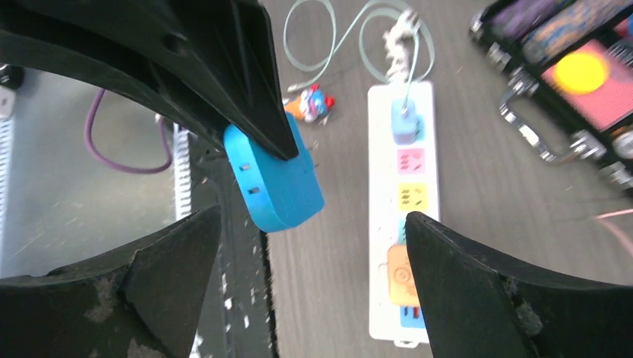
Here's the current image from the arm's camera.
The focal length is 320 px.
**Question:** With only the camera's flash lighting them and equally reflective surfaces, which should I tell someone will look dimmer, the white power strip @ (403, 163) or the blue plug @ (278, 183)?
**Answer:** The white power strip.

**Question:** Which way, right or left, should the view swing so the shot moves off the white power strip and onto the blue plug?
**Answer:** Left.

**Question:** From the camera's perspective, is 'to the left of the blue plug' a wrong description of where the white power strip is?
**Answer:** Yes.

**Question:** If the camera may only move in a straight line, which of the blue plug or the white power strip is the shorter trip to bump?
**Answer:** The blue plug.

